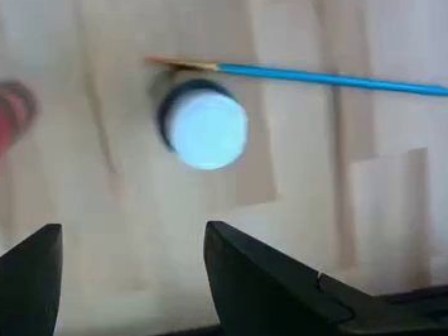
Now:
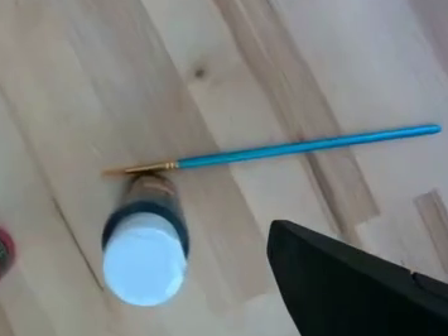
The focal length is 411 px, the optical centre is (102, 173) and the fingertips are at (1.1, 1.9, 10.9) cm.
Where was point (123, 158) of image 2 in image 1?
[166, 49]
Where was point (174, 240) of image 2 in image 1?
[240, 117]
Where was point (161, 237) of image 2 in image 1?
[233, 111]
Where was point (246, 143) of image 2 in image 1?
[285, 63]
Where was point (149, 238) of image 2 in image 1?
[222, 110]
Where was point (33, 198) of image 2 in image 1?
[66, 69]
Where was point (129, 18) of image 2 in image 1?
out of view
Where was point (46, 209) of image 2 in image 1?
[76, 83]
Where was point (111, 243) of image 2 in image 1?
[175, 112]
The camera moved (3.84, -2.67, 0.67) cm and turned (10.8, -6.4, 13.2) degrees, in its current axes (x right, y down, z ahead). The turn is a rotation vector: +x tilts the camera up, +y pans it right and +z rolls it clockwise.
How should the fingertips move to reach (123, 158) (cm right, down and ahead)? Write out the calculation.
Same point in image 1: (166, 49)
Lens distortion: small
Corrected for the turn = (166, 49) rotated by (-10.8, 6.4, -13.2) degrees = (189, 112)
Disparity in x = 189 - 123 = 66 px
Pixels from centre = 189 - 102 = 87 px
Depth = (focal length * move right - pixels from centre * move ahead) / disparity = (411 * 3.84 - 87 * 0.67) / 66 = (1578.24 - 58.29) / 66 = 1519.95 / 66 = 23.0 cm
Right of the camera = (x - centre x) * depth / focal length = (123 - 102) * 23.0 / 411 = 1.2 cm
Down from the camera = (y - centre y) * depth / focal length = (158 - 173) * 23.0 / 411 = -0.8 cm
Offset = (right, down, depth) - fingertips = (1.2, -0.8, 23.0) - (1.1, 1.9, 10.9) = (0.1, -2.7, 12.1) cm
Between the fingers? no
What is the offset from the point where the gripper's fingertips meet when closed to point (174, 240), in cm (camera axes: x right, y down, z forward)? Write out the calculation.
Same point in image 1: (240, 117)
Lens distortion: small
Corrected for the turn = (240, 117) rotated by (-10.8, 6.4, -13.2) degrees = (282, 157)
Disparity in x = 282 - 174 = 108 px
Pixels from centre = 282 - 102 = 180 px
Depth = (focal length * move right - pixels from centre * move ahead) / disparity = (411 * 3.84 - 180 * 0.67) / 108 = (1578.24 - 120.6) / 108 = 1457.64 / 108 = 13.5 cm
Right of the camera = (x - centre x) * depth / focal length = (174 - 102) * 13.5 / 411 = 2.4 cm
Down from the camera = (y - centre y) * depth / focal length = (240 - 173) * 13.5 / 411 = 2.2 cm
Offset = (right, down, depth) - fingertips = (2.4, 2.2, 13.5) - (1.1, 1.9, 10.9) = (1.3, 0.3, 2.6) cm
Between the fingers? no
